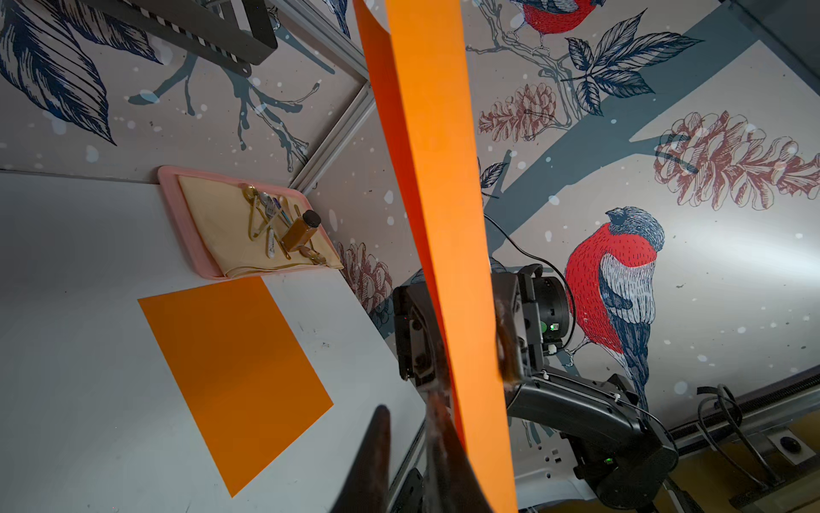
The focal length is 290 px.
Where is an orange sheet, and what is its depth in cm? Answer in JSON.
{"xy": [252, 389], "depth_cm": 47.0}
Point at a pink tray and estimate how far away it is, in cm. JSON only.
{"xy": [206, 268], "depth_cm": 53.1}
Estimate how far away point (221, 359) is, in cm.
46.2
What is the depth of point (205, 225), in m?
0.577
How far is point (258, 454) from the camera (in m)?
0.423
